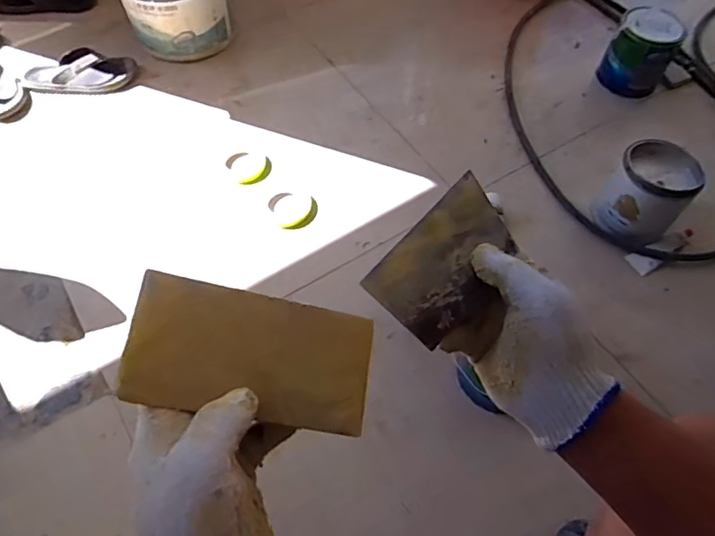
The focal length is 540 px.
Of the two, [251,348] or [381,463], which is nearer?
[251,348]

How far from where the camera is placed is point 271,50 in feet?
4.81

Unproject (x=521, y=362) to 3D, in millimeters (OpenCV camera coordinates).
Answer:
(118, 68, 387)

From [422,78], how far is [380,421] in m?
0.88

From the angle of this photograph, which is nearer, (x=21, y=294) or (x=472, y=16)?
(x=21, y=294)

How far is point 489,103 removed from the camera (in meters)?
1.37

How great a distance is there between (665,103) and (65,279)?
4.825 ft

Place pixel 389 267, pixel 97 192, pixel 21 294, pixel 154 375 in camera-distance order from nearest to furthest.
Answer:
pixel 154 375 → pixel 389 267 → pixel 21 294 → pixel 97 192

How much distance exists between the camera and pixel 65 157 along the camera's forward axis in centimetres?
126.8

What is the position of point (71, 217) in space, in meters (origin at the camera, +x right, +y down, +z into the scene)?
(-0.623, -0.111, 1.172)

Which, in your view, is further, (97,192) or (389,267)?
(97,192)

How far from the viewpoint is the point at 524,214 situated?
1260 millimetres

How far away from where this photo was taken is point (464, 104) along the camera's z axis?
1.36m

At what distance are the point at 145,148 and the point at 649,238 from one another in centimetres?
114.9

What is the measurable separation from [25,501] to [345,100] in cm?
107.6

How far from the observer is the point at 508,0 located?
1734 millimetres

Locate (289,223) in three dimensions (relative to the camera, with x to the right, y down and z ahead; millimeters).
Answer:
(-148, -98, 1177)

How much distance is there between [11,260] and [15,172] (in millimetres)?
266

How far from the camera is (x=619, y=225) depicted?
3.760ft

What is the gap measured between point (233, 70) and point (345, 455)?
3.488ft

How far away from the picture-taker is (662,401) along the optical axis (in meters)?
0.98

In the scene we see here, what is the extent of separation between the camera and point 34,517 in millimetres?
855

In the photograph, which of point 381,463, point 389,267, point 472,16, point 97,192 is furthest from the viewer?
point 472,16
